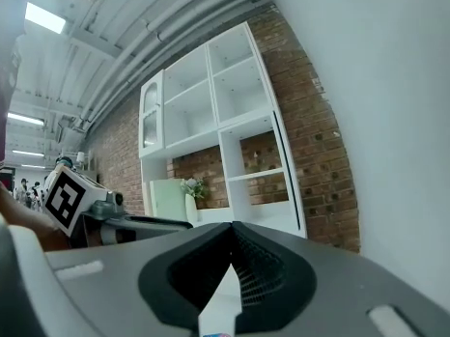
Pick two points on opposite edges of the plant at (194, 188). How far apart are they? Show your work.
Actual span ≈ 17.0 cm
Endpoints: (182, 188), (207, 188)
Span in pixels = 207 - 182 = 25 px
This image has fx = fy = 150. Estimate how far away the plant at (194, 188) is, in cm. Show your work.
Distance = focal length × actual span / span in pixels = 150 × 17.0 / 25 = 102.0 cm
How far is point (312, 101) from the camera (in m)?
0.81
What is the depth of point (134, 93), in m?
1.78
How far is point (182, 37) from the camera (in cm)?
125.2
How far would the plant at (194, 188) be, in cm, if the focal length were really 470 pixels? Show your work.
Distance = focal length × actual span / span in pixels = 470 × 17.0 / 25 = 319.6 cm
